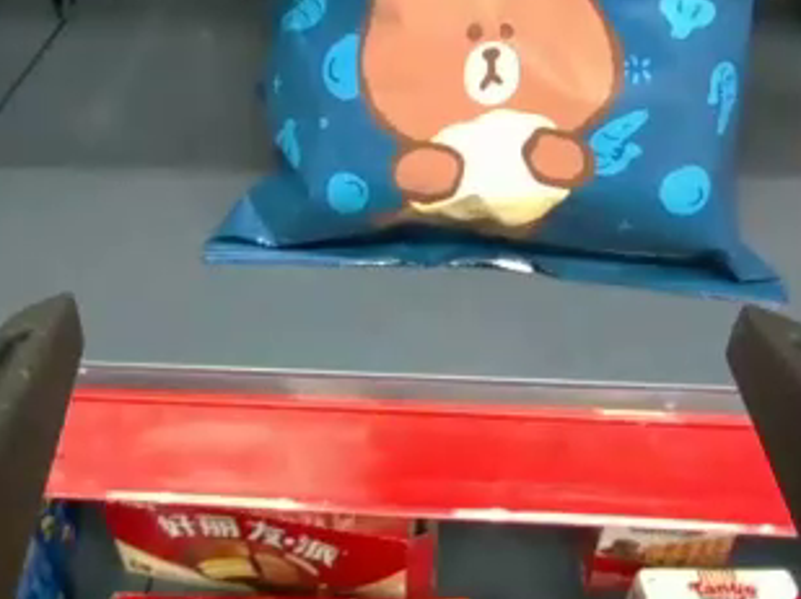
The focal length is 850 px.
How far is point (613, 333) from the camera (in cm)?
28.3
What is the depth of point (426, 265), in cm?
31.2
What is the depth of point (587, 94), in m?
0.263
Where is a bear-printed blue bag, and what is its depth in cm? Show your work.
Location: (506, 63)
Edge pixels: (265, 93), (740, 93)
Size in pixels = 740 - 265 = 475 px
Actual size ≈ 15.7 cm
Depth = focal length · actual size / size in pixels = 850 · 15.7 / 475 = 28.1 cm
